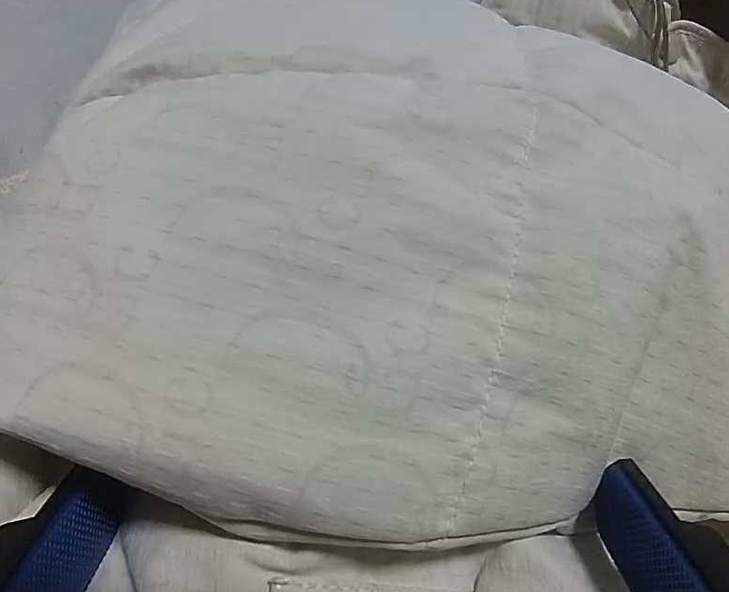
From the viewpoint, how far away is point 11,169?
17.1 centimetres

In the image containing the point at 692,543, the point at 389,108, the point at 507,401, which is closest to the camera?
the point at 692,543

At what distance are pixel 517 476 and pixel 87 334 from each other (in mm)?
79

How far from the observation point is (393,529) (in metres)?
0.089

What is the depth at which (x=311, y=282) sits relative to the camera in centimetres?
9.9

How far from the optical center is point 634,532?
89 mm

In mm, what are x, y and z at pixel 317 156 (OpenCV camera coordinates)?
(-9, -27, 111)

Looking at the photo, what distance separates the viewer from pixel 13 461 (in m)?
0.093

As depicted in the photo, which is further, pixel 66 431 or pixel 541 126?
pixel 541 126

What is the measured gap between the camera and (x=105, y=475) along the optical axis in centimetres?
9.3

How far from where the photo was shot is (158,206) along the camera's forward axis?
4.06 inches

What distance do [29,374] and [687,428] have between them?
13.0 cm

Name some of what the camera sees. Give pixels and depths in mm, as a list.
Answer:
- white padded jacket [361, 257]: 102 mm

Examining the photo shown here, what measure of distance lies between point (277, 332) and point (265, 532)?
3.4 centimetres

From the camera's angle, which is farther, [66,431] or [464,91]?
[464,91]

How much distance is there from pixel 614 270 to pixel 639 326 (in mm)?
13

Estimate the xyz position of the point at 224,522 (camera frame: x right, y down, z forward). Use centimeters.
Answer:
(-2.3, 3.8, 8.9)

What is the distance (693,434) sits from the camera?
0.359 feet
